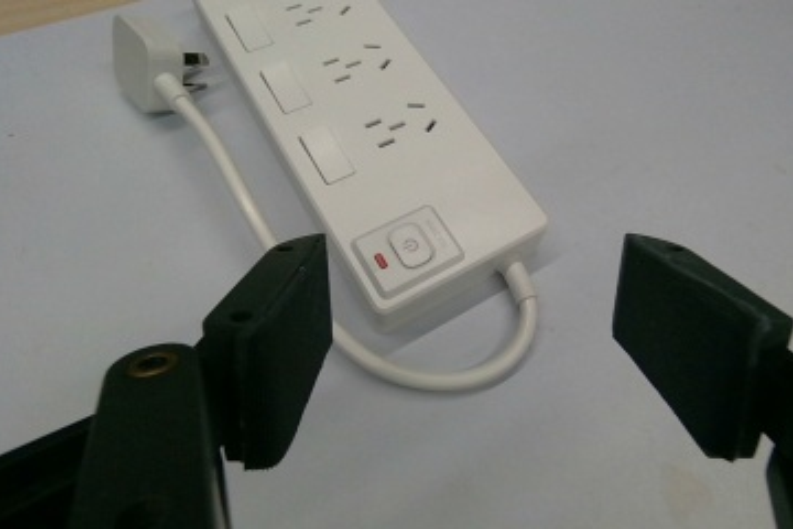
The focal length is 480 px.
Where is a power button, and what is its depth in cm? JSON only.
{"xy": [408, 241], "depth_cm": 19.5}
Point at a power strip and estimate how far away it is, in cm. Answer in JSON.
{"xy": [430, 214], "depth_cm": 20.2}
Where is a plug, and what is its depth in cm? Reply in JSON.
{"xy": [148, 56], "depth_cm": 21.3}
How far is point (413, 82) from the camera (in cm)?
23.5
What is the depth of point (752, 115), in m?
0.284
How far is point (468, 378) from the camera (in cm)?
19.3
